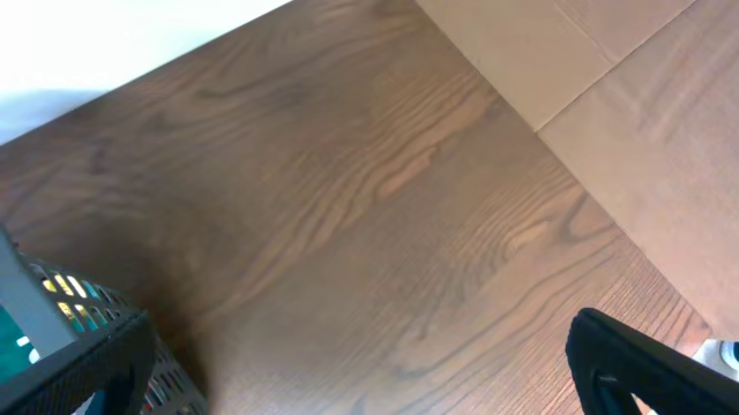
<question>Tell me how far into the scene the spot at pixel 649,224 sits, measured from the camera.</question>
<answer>Somewhere near 53.0 cm.</answer>
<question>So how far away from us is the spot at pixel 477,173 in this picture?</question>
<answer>56.8 cm, roughly.</answer>
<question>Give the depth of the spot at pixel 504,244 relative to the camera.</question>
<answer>The spot at pixel 504,244 sits about 54.3 cm away.</answer>
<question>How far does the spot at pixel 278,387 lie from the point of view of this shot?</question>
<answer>The depth is 45.1 cm.</answer>
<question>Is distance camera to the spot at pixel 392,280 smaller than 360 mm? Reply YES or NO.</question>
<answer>NO</answer>
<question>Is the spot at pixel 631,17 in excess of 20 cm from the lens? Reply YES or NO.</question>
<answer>YES</answer>
